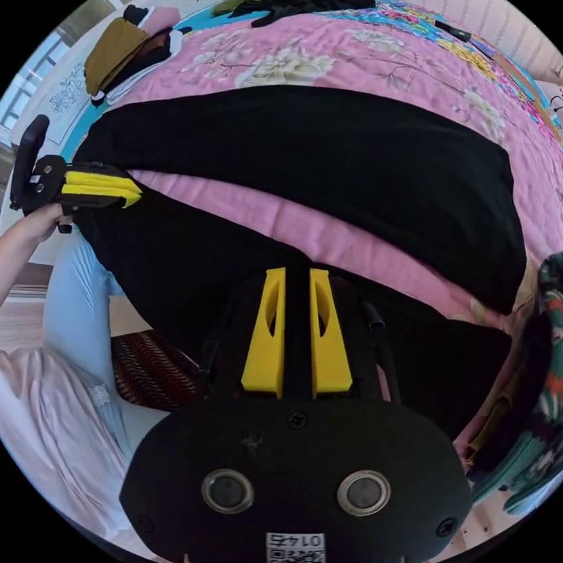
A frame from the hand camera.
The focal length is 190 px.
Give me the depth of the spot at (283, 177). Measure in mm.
~183 millimeters.
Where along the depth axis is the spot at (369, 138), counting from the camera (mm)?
~165 millimeters.
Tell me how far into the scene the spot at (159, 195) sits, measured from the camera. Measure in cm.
~23.0 centimeters.
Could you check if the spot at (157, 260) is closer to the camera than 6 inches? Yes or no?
No.
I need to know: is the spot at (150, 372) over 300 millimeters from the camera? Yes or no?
Yes.
